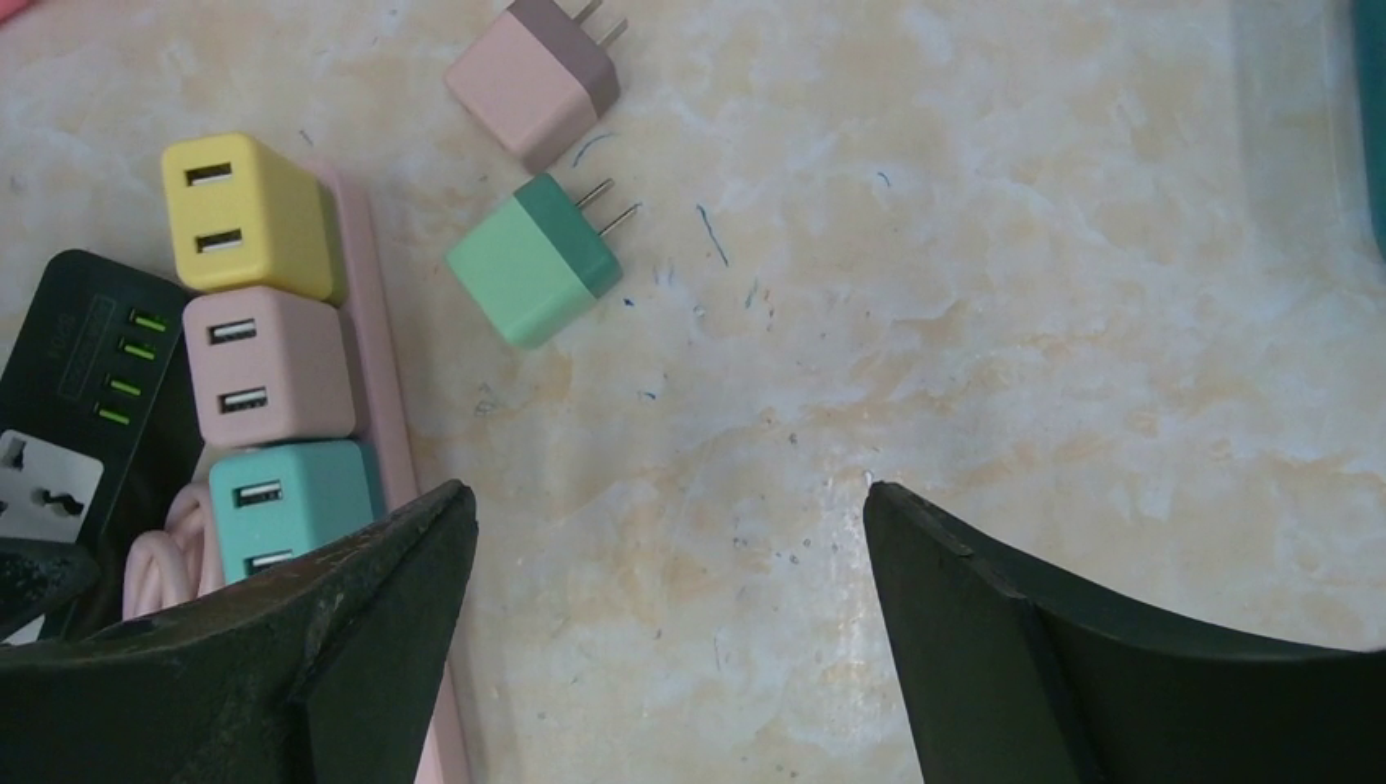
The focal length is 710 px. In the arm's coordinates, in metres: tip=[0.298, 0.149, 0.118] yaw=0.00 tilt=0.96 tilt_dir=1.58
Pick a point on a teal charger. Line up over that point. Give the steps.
Teal charger: pixel (296, 497)
Going straight down, the gripper lands at: (682, 481)
Offset right in the image ≈ -0.097 m
Offset up in the image ≈ -0.003 m
Image right, in the arm's axes = (cos(yaw), sin(yaw)) = (cos(0.00), sin(0.00)) = (1.000, 0.000)
Image up, in the arm's axes = (-sin(yaw), cos(yaw)) = (0.000, 1.000)
Move = offset right × image right + offset up × image up = -0.097 × (1.000, 0.000) + (-0.003) × (0.000, 1.000) = (-0.097, -0.003) m
Goal = tip + move = (0.298, 0.149) + (-0.097, -0.003) = (0.201, 0.146) m
Length of the move = √((-0.097)² + (-0.003)²) = 0.097 m
Lined up before moving (within 0.02 m)? 0.097 ≥ 0.02, so no
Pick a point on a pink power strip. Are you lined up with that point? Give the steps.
Pink power strip: pixel (363, 309)
Going straight down, the gripper lands at: (682, 481)
Offset right in the image ≈ -0.103 m
Offset up in the image ≈ 0.056 m
Image right, in the arm's axes = (cos(yaw), sin(yaw)) = (cos(0.00), sin(0.00)) = (1.000, 0.000)
Image up, in the arm's axes = (-sin(yaw), cos(yaw)) = (0.000, 1.000)
Move = offset right × image right + offset up × image up = -0.103 × (1.000, 0.000) + 0.056 × (0.000, 1.000) = (-0.103, 0.056) m
Goal = tip + move = (0.298, 0.149) + (-0.103, 0.056) = (0.195, 0.205) m
Length of the move = √((-0.103)² + 0.056²) = 0.117 m
Lined up (within 0.02 m)? 0.117 ≥ 0.02, so no
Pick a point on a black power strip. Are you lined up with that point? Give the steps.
Black power strip: pixel (98, 415)
Going straight down, the gripper lands at: (682, 481)
Offset right in the image ≈ -0.185 m
Offset up in the image ≈ 0.020 m
Image right, in the arm's axes = (cos(yaw), sin(yaw)) = (cos(0.00), sin(0.00)) = (1.000, 0.000)
Image up, in the arm's axes = (-sin(yaw), cos(yaw)) = (0.000, 1.000)
Move = offset right × image right + offset up × image up = -0.185 × (1.000, 0.000) + 0.020 × (0.000, 1.000) = (-0.185, 0.020) m
Goal = tip + move = (0.298, 0.149) + (-0.185, 0.020) = (0.113, 0.169) m
Length of the move = √((-0.185)² + 0.020²) = 0.186 m
Lined up (within 0.02 m)? 0.186 ≥ 0.02, so no
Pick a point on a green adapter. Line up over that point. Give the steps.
Green adapter: pixel (536, 268)
Going straight down, the gripper lands at: (682, 481)
Offset right in the image ≈ -0.047 m
Offset up in the image ≈ 0.069 m
Image right, in the arm's axes = (cos(yaw), sin(yaw)) = (cos(0.00), sin(0.00)) = (1.000, 0.000)
Image up, in the arm's axes = (-sin(yaw), cos(yaw)) = (0.000, 1.000)
Move = offset right × image right + offset up × image up = -0.047 × (1.000, 0.000) + 0.069 × (0.000, 1.000) = (-0.047, 0.069) m
Goal = tip + move = (0.298, 0.149) + (-0.047, 0.069) = (0.251, 0.218) m
Length of the move = √((-0.047)² + 0.069²) = 0.083 m
Lined up before moving (within 0.02 m)? 0.083 ≥ 0.02, so no
